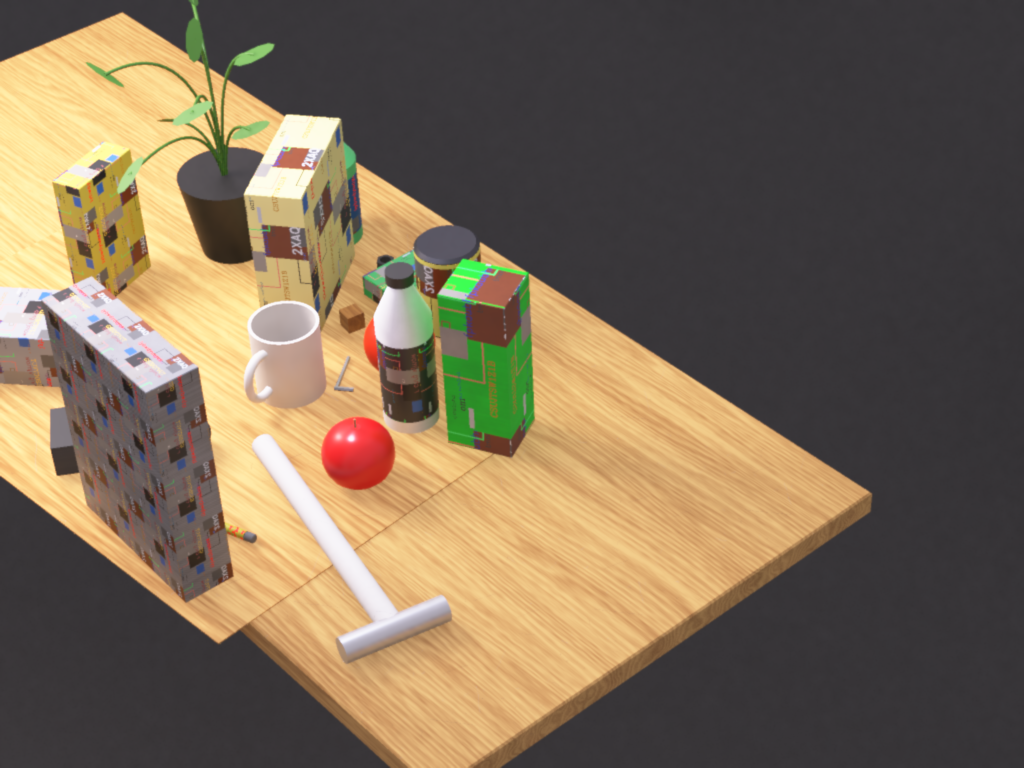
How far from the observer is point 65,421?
2.193m

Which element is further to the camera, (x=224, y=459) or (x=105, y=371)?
(x=224, y=459)

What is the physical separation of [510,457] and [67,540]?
4.808 feet

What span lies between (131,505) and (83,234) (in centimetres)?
44.4

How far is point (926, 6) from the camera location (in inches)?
185.61

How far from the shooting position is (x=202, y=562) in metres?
2.015

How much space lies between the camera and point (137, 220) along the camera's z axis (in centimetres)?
242.2

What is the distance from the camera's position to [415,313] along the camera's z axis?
213.1 cm

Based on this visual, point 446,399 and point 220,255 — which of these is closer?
point 446,399

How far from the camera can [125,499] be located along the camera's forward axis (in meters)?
2.037

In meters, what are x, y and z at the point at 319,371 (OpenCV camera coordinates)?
(-0.208, -0.014, 2.252)

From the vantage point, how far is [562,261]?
399.7 cm

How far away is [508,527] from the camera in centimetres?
209.8

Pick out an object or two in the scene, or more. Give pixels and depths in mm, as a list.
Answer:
- block [352,318]: 2349 mm

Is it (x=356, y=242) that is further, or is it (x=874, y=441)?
(x=874, y=441)

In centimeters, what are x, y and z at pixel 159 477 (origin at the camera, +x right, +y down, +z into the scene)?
(-32.7, 8.7, 193.0)

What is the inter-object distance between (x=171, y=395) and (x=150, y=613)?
1478 mm

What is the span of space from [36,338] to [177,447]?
41.2cm
